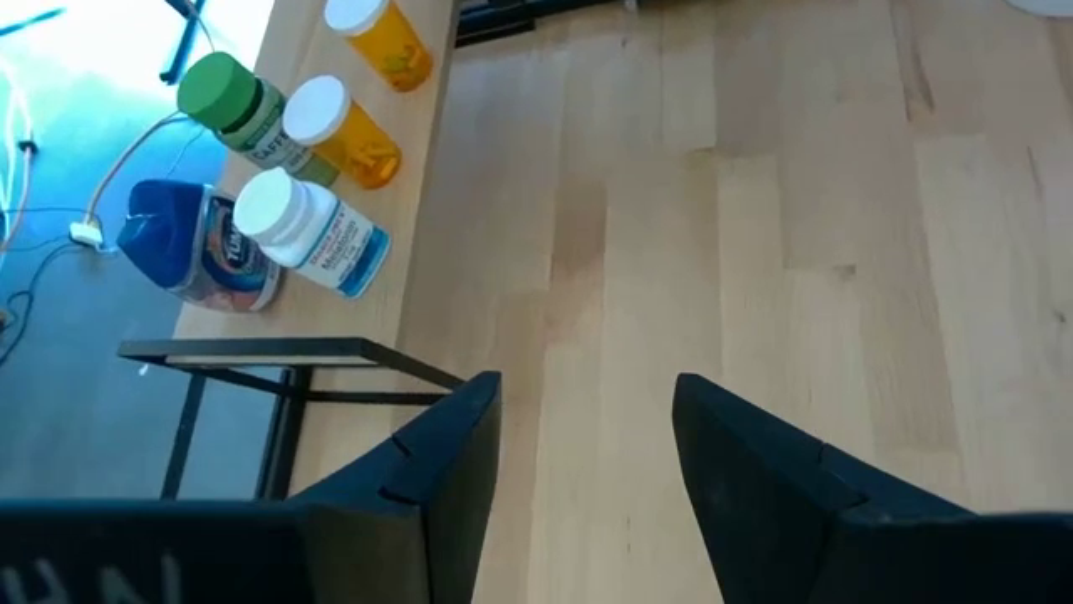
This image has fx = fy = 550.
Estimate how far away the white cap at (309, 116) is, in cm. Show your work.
Actual span: about 4.4 cm
Endpoints: (289, 137), (341, 84)
Span in the image = sqrt((341 - 289)^2 + (137 - 84)^2) = 74 px
Distance = focal length * actual span / span in the image = 550 * 4.4 / 74 = 32.7 cm
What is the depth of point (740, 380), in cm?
39.1
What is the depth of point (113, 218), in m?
2.103
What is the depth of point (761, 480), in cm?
7.1
